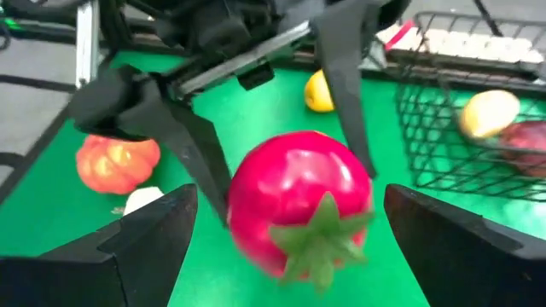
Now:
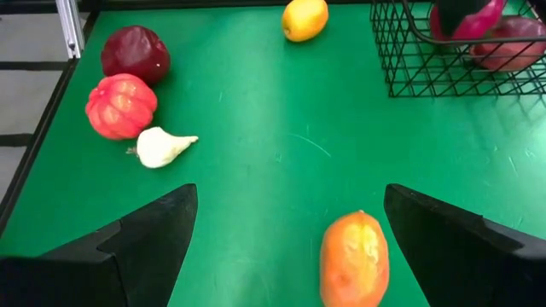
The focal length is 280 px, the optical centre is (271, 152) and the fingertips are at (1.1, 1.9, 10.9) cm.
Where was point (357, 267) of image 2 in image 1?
out of view
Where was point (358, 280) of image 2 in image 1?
out of view
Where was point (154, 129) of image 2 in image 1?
[151, 188]
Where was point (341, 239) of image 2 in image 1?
out of view
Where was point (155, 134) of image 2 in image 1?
[150, 193]
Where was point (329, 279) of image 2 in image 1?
out of view
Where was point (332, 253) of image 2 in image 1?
out of view
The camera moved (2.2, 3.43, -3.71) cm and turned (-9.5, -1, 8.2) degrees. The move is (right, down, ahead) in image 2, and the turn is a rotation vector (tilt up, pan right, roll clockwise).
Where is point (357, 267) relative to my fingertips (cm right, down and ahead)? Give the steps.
In image 1: out of view, so can't triangulate
Depth ≈ 22.4 cm
Right of the camera ≈ 7.0 cm
Down from the camera ≈ 9.3 cm
Offset = (right, down, depth) - fingertips = (7.0, 9.3, 22.4) - (1.1, 1.9, 10.9) = (5.9, 7.4, 11.5) cm
If I closed now, would that point be between the fingertips? no
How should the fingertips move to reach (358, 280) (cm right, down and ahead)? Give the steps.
In image 1: out of view, so can't triangulate
Depth ≈ 22.1 cm
Right of the camera ≈ 7.0 cm
Down from the camera ≈ 10.2 cm
Offset = (right, down, depth) - fingertips = (7.0, 10.2, 22.1) - (1.1, 1.9, 10.9) = (5.9, 8.3, 11.2) cm
If I closed now, would that point be between the fingertips? no
